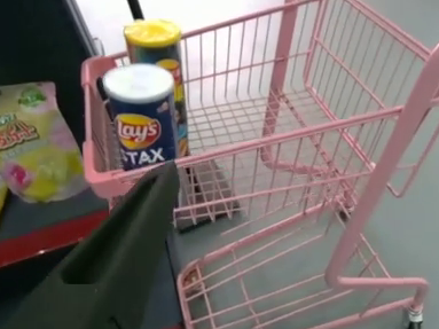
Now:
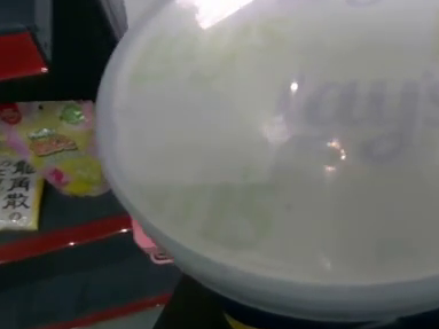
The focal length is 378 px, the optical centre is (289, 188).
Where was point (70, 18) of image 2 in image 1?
[36, 21]
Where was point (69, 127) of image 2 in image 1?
[29, 111]
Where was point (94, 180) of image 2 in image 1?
[60, 178]
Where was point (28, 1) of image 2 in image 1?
out of view
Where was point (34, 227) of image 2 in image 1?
out of view
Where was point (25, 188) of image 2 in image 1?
out of view
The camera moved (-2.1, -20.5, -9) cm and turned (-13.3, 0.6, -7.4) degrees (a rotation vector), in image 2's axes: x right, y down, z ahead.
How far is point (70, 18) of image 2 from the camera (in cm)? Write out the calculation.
Match in image 1: (36, 21)
Lens distortion: small
With the camera's turn undone = (36, 21) rotated by (13.3, -0.6, 7.4) degrees = (23, -140)
Disparity in y = -140 - 18 = -158 px
Pixels from centre = -140 - 188 = -328 px
Depth = (focal length * move down - pixels from centre * move ahead) / disparity = (378 * (-20.5) - (-328) * (-9)) / (-158) = (-7749 - 2952) / (-158) = -10701 / (-158) = 67.7 cm
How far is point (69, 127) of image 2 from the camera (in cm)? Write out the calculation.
Match in image 1: (29, 111)
Lens distortion: small
With the camera's turn undone = (29, 111) rotated by (13.3, -0.6, 7.4) degrees = (18, -26)
Disparity in y = -26 - 127 = -153 px
Pixels from centre = -26 - 188 = -214 px
Depth = (focal length * move down - pixels from centre * move ahead) / disparity = (378 * (-20.5) - (-214) * (-9)) / (-153) = (-7749 - 1926) / (-153) = -9675 / (-153) = 63.2 cm
